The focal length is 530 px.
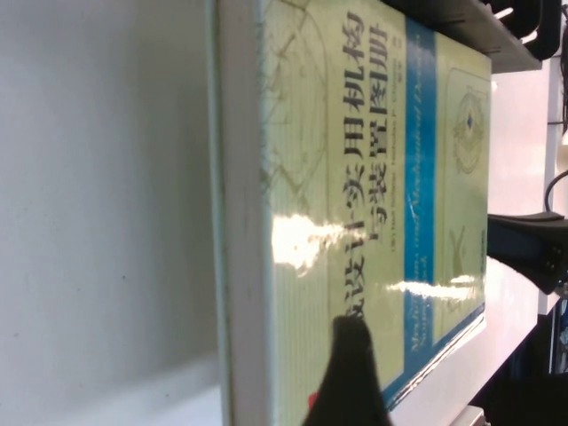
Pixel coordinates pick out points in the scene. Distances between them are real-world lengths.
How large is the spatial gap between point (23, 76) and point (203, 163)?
0.259 ft

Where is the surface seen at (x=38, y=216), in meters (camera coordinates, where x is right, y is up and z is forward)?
(-0.073, 0.001, 0.164)

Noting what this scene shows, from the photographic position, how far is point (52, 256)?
0.554ft

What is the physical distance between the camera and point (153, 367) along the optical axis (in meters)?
0.207

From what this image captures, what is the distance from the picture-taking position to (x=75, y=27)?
170mm

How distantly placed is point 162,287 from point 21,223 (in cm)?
6.2

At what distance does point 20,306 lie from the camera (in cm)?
16.1

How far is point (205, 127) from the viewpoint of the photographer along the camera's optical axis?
0.723ft

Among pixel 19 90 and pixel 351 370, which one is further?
pixel 19 90

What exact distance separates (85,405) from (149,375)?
28 millimetres

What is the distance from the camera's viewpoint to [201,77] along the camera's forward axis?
8.51 inches

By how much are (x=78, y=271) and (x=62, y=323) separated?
1.7 centimetres

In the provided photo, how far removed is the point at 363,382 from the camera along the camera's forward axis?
0.083m

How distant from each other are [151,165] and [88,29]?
5.0 centimetres

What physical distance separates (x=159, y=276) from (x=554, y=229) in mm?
265

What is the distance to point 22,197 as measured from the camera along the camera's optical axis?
160 mm

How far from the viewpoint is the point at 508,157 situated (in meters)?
0.625

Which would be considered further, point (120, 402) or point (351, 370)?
point (120, 402)

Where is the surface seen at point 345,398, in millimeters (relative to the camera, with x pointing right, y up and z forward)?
(9, -26, 78)

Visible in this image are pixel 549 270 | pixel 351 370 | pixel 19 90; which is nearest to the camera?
pixel 351 370

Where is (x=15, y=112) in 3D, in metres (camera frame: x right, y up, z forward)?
(-0.077, 0.031, 0.156)

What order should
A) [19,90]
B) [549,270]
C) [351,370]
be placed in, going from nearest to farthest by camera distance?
1. [351,370]
2. [19,90]
3. [549,270]
